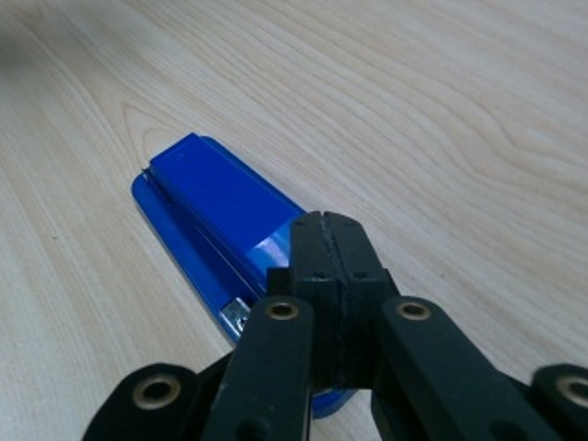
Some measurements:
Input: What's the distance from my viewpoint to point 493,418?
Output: 4.8 cm.
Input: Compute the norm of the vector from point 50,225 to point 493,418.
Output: 20.5 cm.
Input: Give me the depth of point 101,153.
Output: 21.5 cm.
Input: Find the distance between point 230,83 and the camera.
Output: 23.4 cm.
